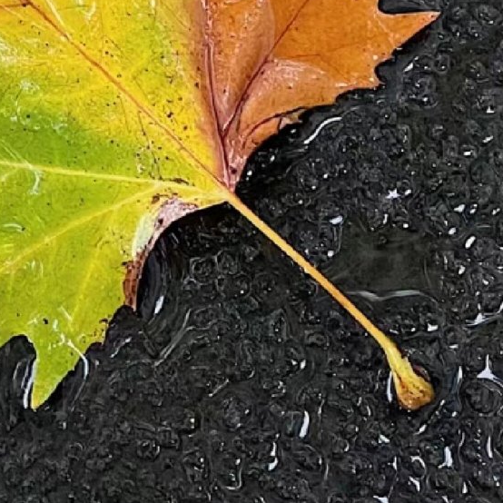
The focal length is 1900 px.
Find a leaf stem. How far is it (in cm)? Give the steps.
Location: (398, 360)
Edges: (228, 192), (430, 400)
Size in pixels = sqrt((430 - 228)**2 + (400 - 192)**2) = 290 px
Physical size ~ 7.0 cm
Distance from the camera = focal length * physical size / size in pixels = 1900 * 7.0 / 290 = 45.9 cm
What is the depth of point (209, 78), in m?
0.448
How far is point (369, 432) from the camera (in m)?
0.464
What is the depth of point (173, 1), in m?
0.447
